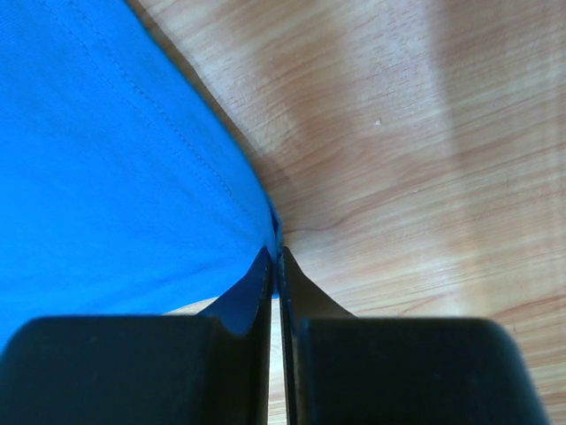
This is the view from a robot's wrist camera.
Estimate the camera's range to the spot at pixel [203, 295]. 0.167 meters
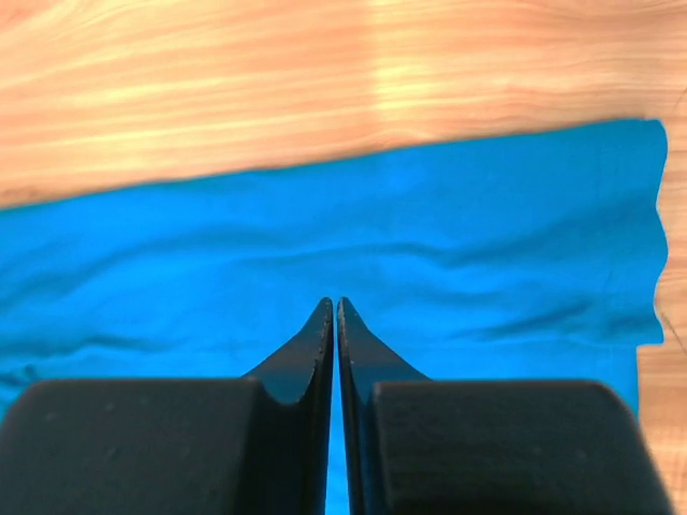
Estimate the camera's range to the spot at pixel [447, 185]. 0.205 meters
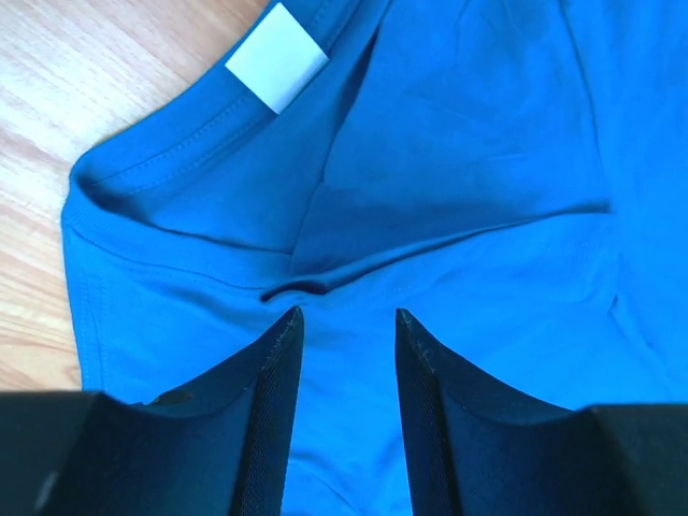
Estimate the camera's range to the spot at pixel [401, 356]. 0.124 meters
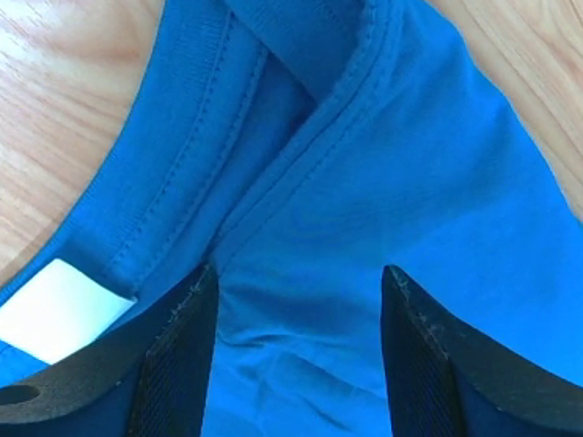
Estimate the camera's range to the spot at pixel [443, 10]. 0.136 meters
